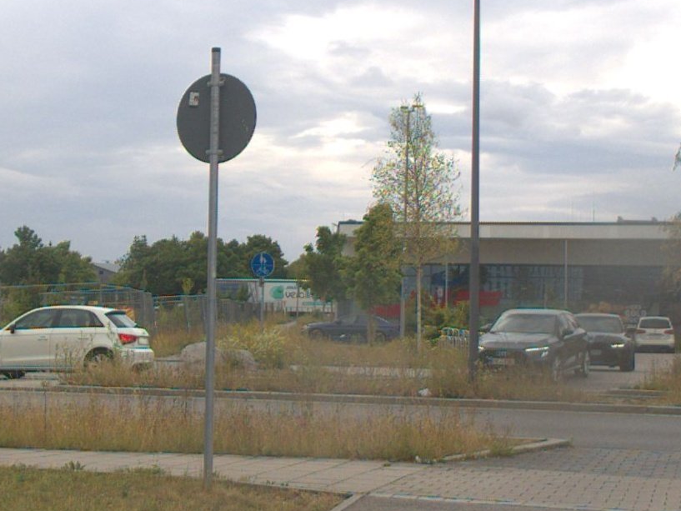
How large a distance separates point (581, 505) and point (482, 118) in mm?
12442

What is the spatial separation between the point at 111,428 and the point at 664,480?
5.28m

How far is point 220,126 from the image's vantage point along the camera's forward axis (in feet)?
30.1

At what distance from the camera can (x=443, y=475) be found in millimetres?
11092

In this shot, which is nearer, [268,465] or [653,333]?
[268,465]

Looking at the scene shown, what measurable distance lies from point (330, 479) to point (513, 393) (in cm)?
1009

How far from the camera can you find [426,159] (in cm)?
3617

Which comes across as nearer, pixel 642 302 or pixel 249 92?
pixel 249 92

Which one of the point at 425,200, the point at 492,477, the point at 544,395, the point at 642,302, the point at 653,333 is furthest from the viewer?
the point at 642,302

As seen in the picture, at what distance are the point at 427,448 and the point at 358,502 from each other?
145 inches

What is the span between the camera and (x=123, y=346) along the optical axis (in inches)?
914

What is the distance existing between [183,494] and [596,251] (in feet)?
234

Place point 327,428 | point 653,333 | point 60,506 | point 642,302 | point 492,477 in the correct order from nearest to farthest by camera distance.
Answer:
point 60,506 < point 492,477 < point 327,428 < point 653,333 < point 642,302

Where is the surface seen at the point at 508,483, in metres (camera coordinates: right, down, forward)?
(1.29, 1.69, 10.65)

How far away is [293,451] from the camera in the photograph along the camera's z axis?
12.6 metres

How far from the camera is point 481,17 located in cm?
2138

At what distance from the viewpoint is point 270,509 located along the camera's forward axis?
8.82 meters

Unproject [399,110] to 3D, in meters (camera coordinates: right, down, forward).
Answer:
(1.56, -3.69, 36.29)

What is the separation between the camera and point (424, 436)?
41.2ft

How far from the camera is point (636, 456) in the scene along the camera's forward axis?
45.3ft

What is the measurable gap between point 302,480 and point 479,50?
40.2 ft

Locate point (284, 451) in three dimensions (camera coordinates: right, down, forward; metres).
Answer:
(-0.52, 1.74, 12.59)

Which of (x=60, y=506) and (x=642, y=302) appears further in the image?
(x=642, y=302)
